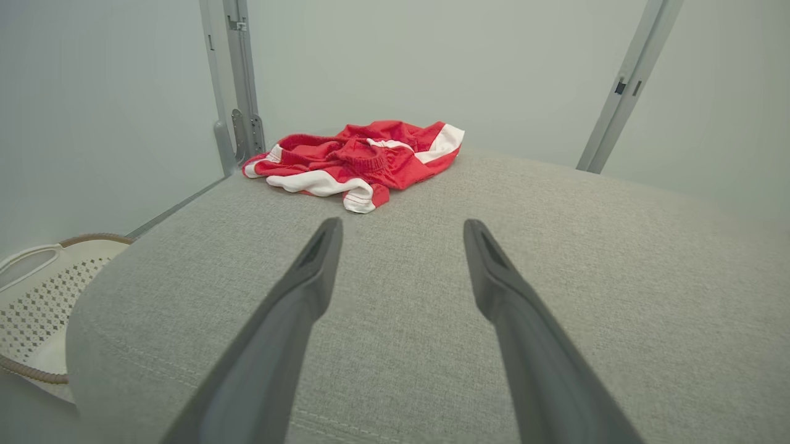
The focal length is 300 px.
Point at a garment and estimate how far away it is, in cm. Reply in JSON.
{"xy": [382, 156], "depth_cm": 35.7}
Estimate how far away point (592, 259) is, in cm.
29.3
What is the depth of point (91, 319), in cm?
22.2
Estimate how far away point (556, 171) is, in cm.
48.4
